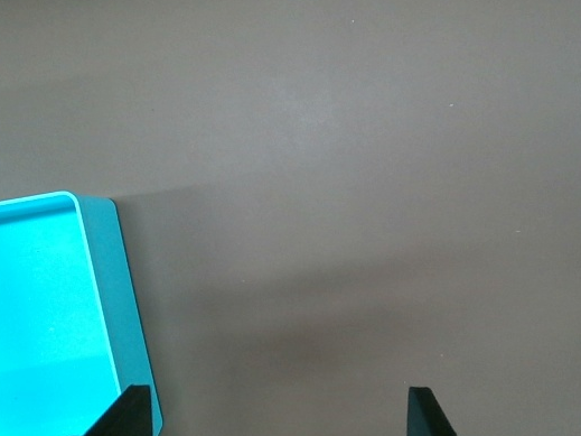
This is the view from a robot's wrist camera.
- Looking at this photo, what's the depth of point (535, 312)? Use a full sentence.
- The distance between the lens and point (535, 312) is 20.3 inches.
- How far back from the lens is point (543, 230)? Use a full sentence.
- From the viewpoint of this photo, point (543, 230) is 20.0 inches away.
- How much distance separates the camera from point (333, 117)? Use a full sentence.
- The distance between the lens and point (333, 117) is 20.0 inches.
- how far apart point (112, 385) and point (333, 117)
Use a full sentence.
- Measured point to point, point (112, 385) and point (333, 117) are 16.6 inches apart.
